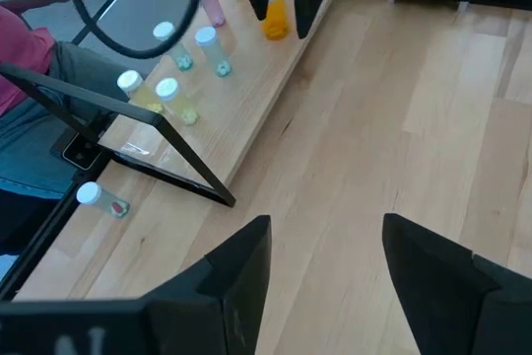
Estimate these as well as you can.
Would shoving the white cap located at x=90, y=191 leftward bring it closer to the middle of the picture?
no
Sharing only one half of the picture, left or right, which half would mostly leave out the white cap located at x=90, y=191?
right
